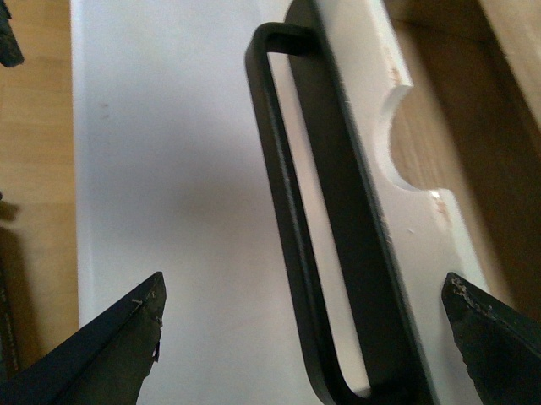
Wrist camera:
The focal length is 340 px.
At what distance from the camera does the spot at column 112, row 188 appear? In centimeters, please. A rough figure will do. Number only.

26

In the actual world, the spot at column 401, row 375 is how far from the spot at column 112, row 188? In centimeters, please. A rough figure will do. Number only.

23

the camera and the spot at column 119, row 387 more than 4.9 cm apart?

Yes.

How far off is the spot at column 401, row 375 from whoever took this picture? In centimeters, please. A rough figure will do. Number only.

11

